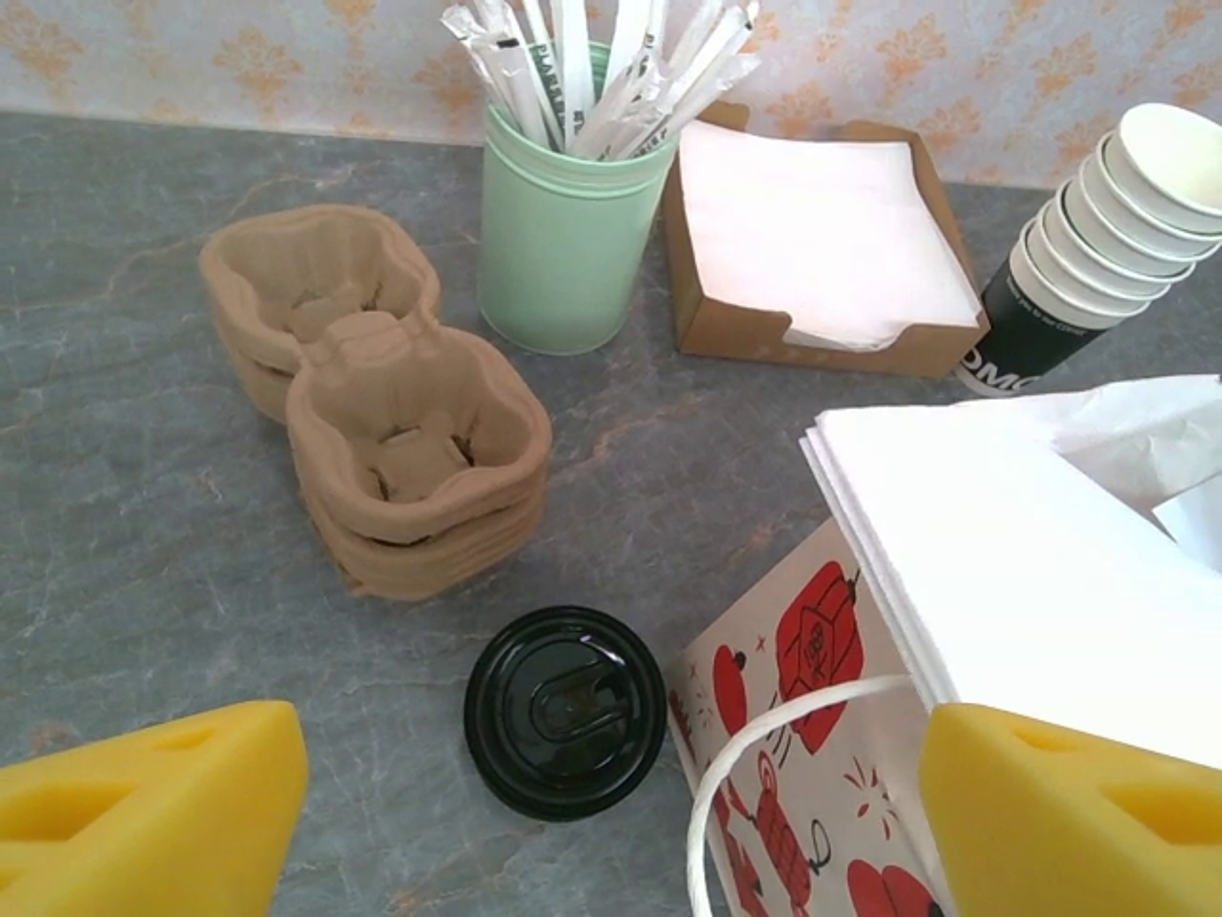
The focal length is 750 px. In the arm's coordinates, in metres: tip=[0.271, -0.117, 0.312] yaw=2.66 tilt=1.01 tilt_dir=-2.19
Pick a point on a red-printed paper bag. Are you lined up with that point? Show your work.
Red-printed paper bag: pixel (802, 650)
Going straight down, the gripper lands at: (476, 862)
Offset right in the picture ≈ 0.089 m
Offset up in the picture ≈ 0.053 m
Picture right, in the arm's axes = (cos(yaw), sin(yaw)) = (cos(2.66), sin(2.66)) = (-0.886, 0.463)
Picture up, in the arm's axes = (-sin(yaw), cos(yaw)) = (-0.463, -0.886)
Move = offset right × picture right + offset up × picture up = 0.089 × (-0.886, 0.463) + 0.053 × (-0.463, -0.886) = (-0.103, -0.006) m
Goal = tip + move = (0.271, -0.117) + (-0.103, -0.006) = (0.168, -0.123) m
Distance to move = √((-0.103)² + (-0.006)²) = 0.103 m
Lined up (within 0.02 m)? 0.103 ≥ 0.02, so no
